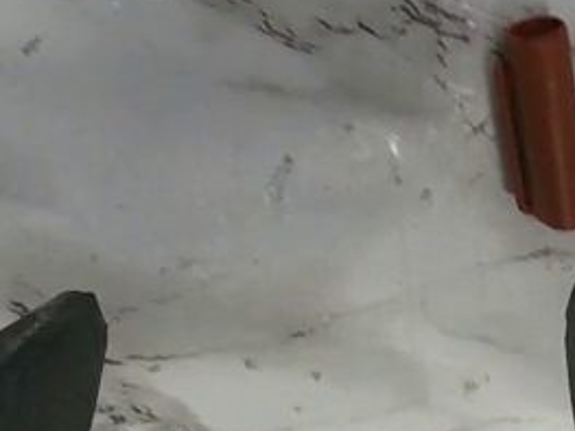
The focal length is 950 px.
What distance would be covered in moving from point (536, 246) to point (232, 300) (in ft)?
0.208

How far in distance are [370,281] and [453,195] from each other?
0.024 m

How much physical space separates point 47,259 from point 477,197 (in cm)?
8.3

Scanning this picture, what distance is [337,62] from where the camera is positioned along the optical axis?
0.167 m

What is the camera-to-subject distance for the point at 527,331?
20.5 centimetres

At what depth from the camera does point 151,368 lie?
7.64 inches

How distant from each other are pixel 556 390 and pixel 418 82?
8.8cm

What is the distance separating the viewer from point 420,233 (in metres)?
0.188

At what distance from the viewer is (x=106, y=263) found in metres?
0.180

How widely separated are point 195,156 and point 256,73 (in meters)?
0.019

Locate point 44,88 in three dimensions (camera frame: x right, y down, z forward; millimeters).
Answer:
(-40, -21, 162)

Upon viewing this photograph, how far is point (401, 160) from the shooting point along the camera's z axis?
7.05 inches

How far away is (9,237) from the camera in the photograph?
0.573 ft

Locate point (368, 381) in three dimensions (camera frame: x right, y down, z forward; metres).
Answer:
(0.018, 0.036, 0.205)

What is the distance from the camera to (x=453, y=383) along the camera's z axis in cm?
21.0

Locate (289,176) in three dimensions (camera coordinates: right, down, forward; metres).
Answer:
(0.001, -0.007, 0.177)

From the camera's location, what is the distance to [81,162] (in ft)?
0.556
